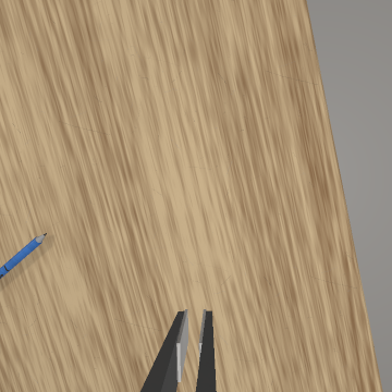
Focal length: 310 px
end effector approach offset of the pen (cm):
16.1
L/R offset from the jaws to the pen (cm; positive means left):
+18.4
